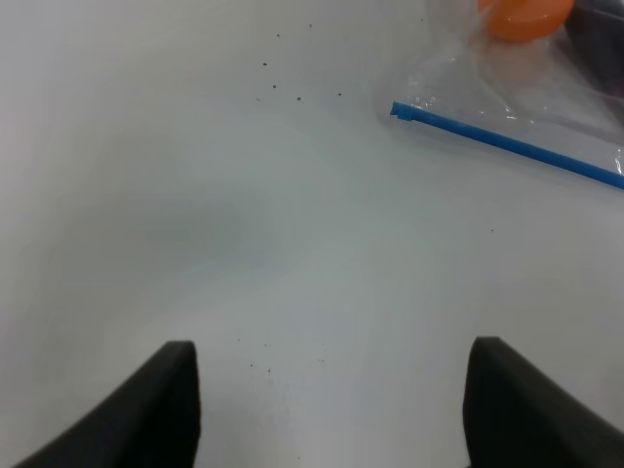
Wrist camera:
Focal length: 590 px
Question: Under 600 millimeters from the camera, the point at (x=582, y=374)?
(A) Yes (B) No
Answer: (A) Yes

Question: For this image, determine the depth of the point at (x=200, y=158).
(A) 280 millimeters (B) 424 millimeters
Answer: (B) 424 millimeters

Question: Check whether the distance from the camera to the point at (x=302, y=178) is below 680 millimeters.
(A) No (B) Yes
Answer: (B) Yes

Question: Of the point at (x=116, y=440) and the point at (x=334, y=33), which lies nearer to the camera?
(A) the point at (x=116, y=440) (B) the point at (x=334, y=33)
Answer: (A) the point at (x=116, y=440)

